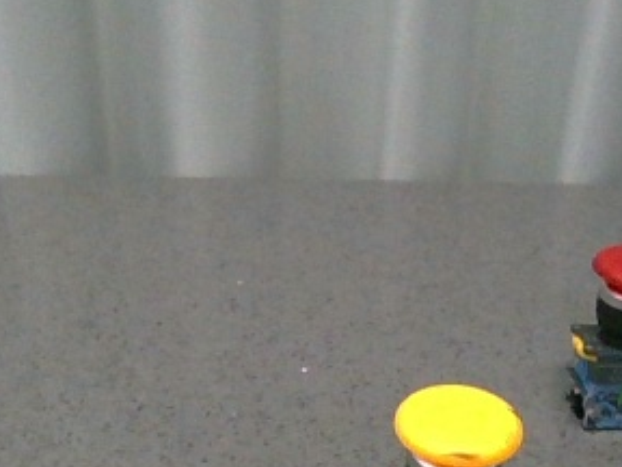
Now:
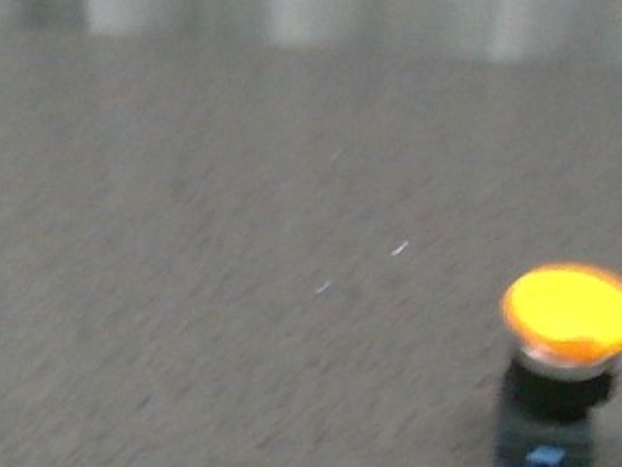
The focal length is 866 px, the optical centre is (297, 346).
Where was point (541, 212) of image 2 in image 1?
[437, 323]
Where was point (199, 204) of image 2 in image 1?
[110, 338]
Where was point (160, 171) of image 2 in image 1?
[71, 308]
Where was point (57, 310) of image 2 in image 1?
out of view
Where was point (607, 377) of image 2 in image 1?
out of view
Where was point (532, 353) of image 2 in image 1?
out of view
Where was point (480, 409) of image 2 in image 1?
out of view
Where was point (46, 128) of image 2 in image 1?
out of view
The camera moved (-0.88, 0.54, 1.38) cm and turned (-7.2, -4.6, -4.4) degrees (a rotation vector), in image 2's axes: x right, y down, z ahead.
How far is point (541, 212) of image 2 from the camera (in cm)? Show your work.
Match in image 1: (437, 323)
Lens distortion: small
Corrected for the turn = (437, 323) rotated by (7.2, 4.6, 4.4) degrees = (517, 226)
Parallax in x = 517 - 541 = -24 px
Pixels from centre = 517 - 297 = 220 px
Depth = (focal length * move right - pixels from centre * move ahead) / parallax = (866 * (-0.88) - 220 * 1.38) / (-24) = (-762.08 - 303.6) / (-24) = -1065.68 / (-24) = 44.4 cm
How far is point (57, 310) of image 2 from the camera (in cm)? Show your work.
Match in image 1: out of view, so can't triangulate
Estimated depth ≈ 36.6 cm
